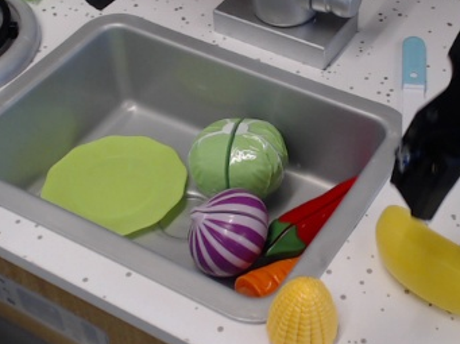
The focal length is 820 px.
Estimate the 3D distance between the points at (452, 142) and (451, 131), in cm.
1.3
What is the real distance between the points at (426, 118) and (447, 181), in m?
0.035
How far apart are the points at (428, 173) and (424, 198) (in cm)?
1.5
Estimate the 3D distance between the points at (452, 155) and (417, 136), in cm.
1.7
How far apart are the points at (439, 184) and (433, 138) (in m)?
0.020
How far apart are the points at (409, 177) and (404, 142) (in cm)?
3.8
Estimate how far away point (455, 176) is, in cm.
34.7
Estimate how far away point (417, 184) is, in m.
0.371
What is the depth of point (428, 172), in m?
0.347
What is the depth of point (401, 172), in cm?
37.6
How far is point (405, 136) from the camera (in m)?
0.357
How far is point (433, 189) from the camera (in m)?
0.349
